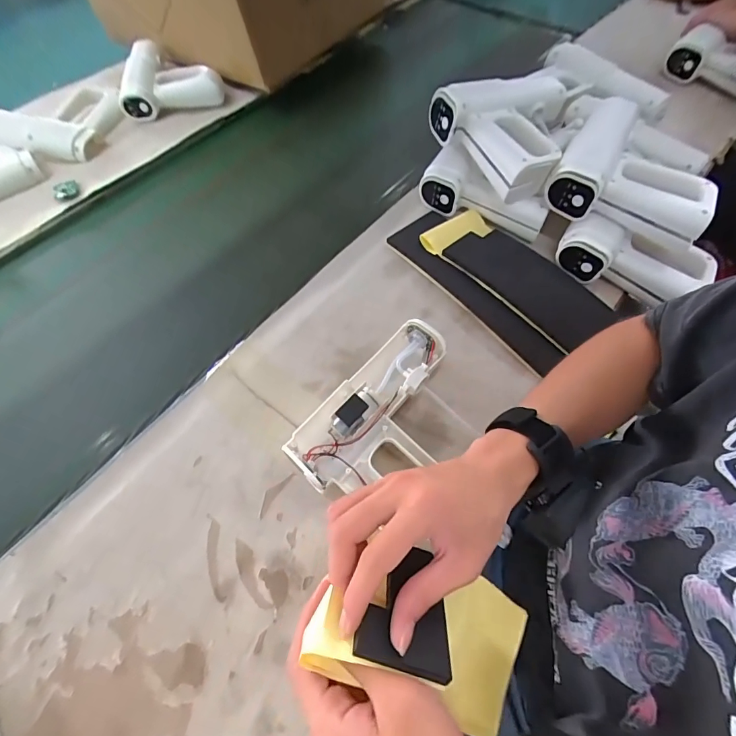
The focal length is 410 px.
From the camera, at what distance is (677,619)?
0.839ft

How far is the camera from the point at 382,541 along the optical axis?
0.242 m

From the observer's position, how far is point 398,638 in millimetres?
235

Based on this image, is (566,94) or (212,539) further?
(566,94)

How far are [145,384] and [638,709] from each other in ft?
2.230

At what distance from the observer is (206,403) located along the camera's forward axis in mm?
482

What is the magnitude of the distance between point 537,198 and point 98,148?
2.416 ft

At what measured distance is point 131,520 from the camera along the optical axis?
1.381 ft

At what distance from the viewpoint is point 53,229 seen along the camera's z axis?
0.664 m

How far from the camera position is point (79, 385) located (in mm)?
609

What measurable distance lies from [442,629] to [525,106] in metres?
0.648

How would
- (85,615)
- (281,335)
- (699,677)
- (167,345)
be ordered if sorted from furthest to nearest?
(167,345), (281,335), (85,615), (699,677)

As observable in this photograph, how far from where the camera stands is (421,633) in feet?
0.796

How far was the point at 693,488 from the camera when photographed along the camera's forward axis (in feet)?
0.916

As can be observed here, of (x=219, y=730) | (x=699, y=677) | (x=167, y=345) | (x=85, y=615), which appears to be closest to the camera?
(x=699, y=677)

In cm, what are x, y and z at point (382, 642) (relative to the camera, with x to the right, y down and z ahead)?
(0.9, 16.5, 24.6)

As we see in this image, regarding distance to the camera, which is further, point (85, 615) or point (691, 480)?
point (85, 615)

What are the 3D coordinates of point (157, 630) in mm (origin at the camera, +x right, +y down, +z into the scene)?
(-190, 238, 376)

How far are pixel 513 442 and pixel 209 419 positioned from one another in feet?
1.080

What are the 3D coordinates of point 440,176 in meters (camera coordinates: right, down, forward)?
(0.100, -0.259, 0.561)

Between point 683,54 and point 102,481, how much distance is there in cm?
112.0

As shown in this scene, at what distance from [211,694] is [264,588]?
3.48 inches

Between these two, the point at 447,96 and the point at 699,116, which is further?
the point at 699,116
